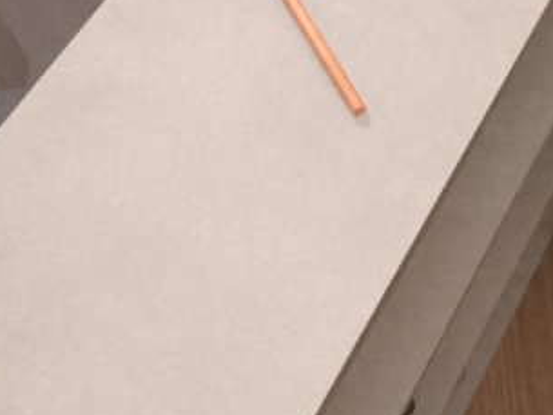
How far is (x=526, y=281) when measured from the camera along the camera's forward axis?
3.358 feet

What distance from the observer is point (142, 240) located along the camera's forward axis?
0.413 meters

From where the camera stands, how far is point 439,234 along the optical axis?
0.617 meters

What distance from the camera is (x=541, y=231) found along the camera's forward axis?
3.435ft
